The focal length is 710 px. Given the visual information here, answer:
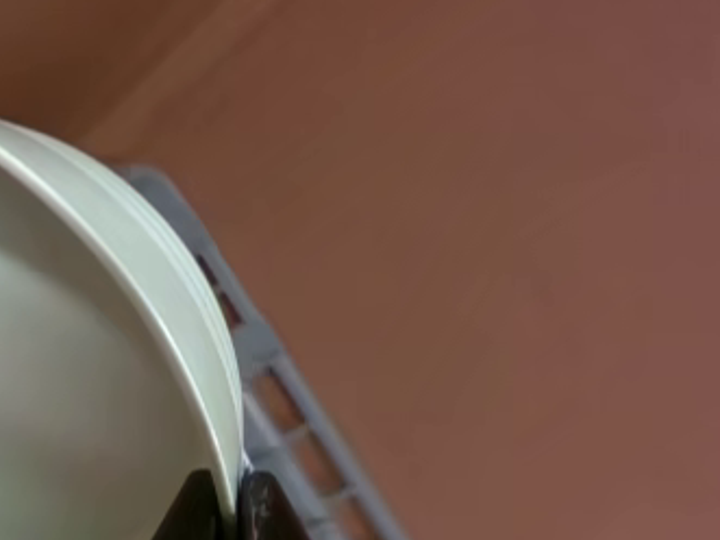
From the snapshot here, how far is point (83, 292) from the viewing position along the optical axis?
130mm

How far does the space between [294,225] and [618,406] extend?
0.227 meters

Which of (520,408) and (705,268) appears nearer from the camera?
(705,268)

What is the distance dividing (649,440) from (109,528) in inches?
15.10

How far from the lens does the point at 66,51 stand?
15.69 inches

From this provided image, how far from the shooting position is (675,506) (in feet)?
1.504

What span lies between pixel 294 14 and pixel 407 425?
283mm

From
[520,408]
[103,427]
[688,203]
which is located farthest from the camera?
[520,408]

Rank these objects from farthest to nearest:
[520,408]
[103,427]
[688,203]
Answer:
[520,408] > [688,203] > [103,427]

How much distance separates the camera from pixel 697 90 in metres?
0.408

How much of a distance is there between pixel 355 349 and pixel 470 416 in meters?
0.085

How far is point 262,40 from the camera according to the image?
0.464 m

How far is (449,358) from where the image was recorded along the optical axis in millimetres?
476

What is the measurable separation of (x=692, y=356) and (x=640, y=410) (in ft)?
0.141

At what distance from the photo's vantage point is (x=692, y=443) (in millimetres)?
448

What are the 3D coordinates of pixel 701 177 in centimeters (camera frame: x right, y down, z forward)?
(18.0, -5.1, 41.7)

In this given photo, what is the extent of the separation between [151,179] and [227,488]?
1.457 feet

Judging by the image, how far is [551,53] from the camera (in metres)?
0.422

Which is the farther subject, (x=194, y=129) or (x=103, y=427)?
(x=194, y=129)

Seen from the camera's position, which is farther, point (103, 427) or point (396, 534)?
point (396, 534)

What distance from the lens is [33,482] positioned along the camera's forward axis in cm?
14.0

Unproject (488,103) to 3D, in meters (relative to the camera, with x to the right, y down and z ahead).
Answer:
(0.074, -0.099, 0.437)

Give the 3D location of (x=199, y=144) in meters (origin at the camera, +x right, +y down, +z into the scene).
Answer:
(-0.116, -0.090, 0.492)
